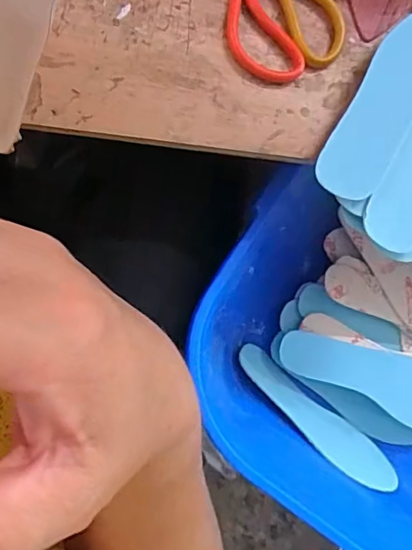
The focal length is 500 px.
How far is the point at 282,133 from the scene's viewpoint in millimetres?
444

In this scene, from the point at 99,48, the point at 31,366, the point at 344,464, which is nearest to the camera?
the point at 31,366

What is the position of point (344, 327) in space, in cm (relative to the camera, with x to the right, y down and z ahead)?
(16.0, 5.7, 66.4)

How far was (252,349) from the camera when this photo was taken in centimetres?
66.5

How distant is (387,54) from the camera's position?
455 millimetres

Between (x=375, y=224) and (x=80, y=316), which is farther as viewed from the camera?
(x=375, y=224)

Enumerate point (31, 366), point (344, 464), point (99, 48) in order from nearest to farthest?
1. point (31, 366)
2. point (99, 48)
3. point (344, 464)

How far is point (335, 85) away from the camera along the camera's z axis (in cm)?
45.9

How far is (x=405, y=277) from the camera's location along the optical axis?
2.248 ft

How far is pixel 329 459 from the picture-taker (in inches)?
25.20

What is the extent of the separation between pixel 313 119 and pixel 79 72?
0.211 m

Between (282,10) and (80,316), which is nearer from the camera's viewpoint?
(80,316)

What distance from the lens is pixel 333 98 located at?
0.457 metres

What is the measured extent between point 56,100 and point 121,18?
0.329 ft

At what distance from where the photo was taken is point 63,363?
0.119 m

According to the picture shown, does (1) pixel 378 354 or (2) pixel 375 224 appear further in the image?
(1) pixel 378 354

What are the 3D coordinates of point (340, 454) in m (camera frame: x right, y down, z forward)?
(0.146, 0.198, 0.649)

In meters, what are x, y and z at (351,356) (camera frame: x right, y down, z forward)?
(0.165, 0.090, 0.660)

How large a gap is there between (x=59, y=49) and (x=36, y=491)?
0.391m

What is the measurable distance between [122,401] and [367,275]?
1.912 ft

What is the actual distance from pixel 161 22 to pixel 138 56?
4.2cm

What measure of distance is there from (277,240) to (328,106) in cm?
19.4

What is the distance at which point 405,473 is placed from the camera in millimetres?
695
